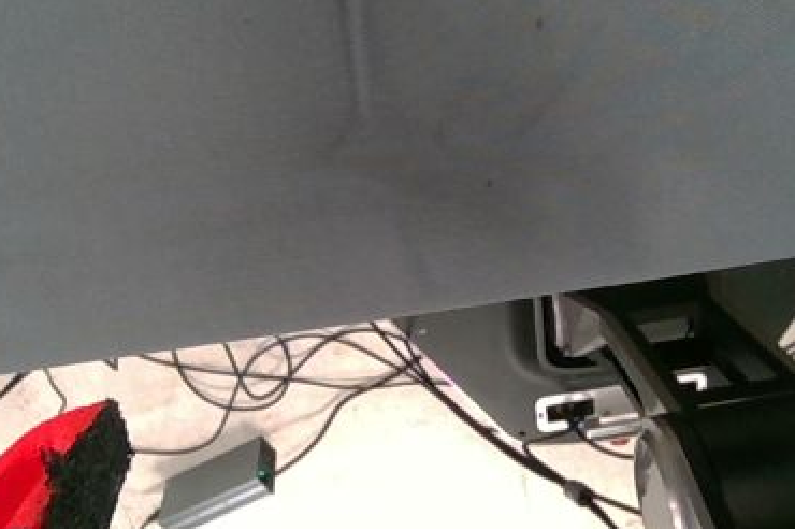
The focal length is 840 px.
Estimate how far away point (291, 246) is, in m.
0.236
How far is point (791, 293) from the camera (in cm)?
98.1
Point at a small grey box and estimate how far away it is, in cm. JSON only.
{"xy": [218, 487], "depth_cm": 141.9}
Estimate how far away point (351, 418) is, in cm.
145.1
